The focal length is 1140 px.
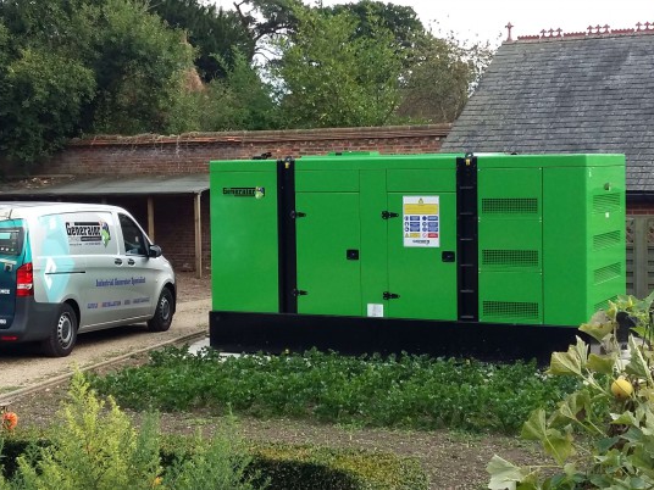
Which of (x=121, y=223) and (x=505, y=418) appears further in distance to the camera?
(x=121, y=223)

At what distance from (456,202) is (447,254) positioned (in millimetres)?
559

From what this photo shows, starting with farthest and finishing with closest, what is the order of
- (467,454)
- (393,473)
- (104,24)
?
(104,24)
(467,454)
(393,473)

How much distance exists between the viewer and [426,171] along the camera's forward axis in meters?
12.2

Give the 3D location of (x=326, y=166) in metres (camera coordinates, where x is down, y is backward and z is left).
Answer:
(-0.88, -12.70, 0.01)

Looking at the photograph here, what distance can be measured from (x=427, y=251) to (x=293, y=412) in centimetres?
327

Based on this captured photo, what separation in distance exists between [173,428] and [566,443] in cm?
514

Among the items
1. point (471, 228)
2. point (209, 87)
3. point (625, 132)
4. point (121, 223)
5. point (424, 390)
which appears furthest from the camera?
point (209, 87)

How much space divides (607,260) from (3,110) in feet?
65.1

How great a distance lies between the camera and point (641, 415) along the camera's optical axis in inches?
166

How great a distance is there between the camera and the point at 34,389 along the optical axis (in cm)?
1127

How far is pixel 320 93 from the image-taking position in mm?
31192

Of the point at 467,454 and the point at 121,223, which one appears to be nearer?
the point at 467,454

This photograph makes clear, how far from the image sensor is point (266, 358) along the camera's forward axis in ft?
37.6

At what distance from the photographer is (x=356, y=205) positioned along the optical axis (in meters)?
12.6

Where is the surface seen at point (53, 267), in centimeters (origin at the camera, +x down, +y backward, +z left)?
(27, -1350, 327)

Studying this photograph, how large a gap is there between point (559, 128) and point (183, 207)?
34.3ft

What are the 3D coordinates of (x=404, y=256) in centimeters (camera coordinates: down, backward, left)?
(13, -1239, -84)

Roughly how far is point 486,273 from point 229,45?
119ft

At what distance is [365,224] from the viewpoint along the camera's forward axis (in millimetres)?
12561

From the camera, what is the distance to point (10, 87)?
28406 mm

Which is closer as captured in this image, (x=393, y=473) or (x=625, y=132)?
(x=393, y=473)

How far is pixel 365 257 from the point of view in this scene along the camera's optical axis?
41.3 feet
